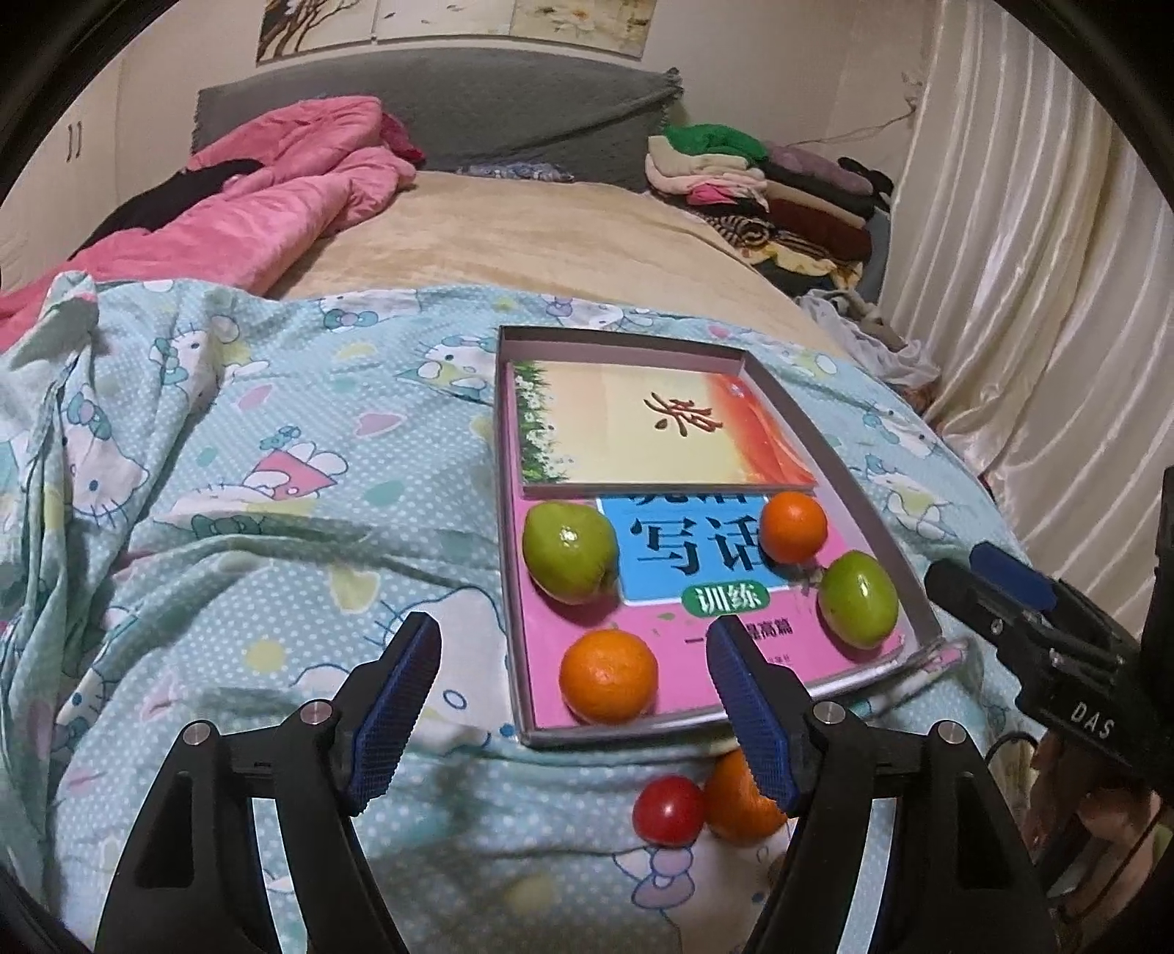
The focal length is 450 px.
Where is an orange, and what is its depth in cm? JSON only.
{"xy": [609, 667], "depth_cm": 15.4}
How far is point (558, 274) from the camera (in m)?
0.530
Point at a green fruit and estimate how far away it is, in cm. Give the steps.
Position in the image: (569, 541)
Edge pixels: (570, 503), (570, 604)
Apparent size = 604 - 503 = 101 px
Real size ~ 4.3 cm
Depth = focal length * real size / apparent size = 450 * 4.3 / 101 = 19.2 cm
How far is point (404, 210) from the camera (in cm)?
76.4
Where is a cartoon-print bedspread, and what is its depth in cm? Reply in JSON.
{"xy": [234, 481], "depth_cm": 20.6}
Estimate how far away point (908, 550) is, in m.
0.267
